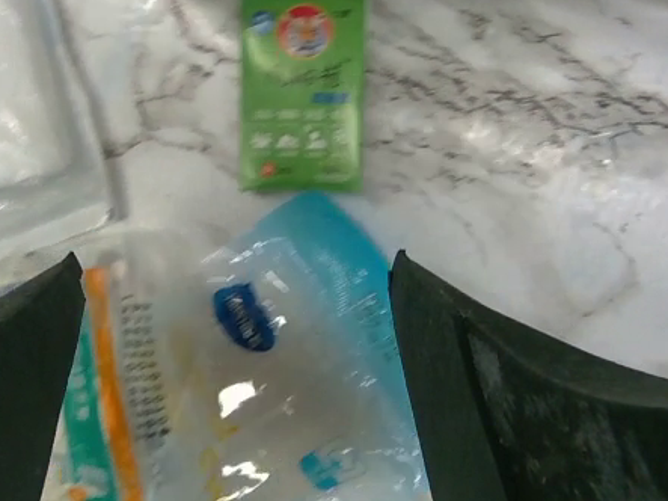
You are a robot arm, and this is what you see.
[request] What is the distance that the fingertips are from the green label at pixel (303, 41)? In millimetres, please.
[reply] 68 mm
